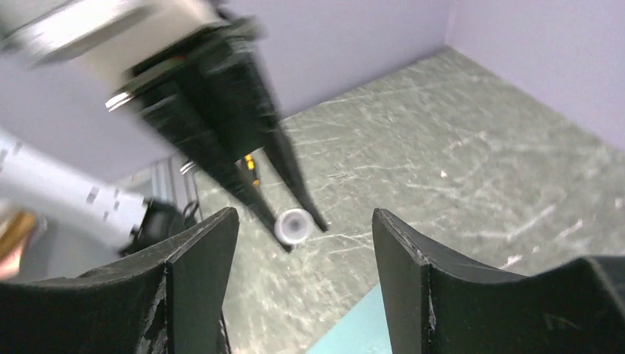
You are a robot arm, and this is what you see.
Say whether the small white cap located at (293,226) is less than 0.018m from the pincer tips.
no
